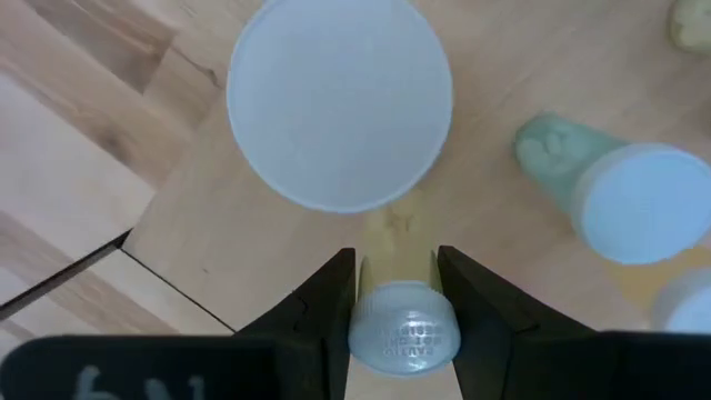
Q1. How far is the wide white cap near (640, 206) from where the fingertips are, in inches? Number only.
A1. 2.4

